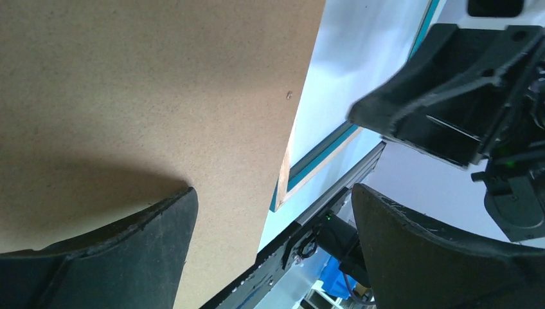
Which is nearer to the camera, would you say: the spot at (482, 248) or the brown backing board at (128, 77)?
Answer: The spot at (482, 248)
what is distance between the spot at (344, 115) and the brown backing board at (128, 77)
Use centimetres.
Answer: Around 27.8 centimetres
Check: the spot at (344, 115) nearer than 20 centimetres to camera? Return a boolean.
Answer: False
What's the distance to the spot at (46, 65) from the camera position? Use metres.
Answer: Around 0.077 metres
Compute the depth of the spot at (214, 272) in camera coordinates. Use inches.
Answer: Around 9.0 inches
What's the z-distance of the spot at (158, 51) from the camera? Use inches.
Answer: Around 3.8 inches
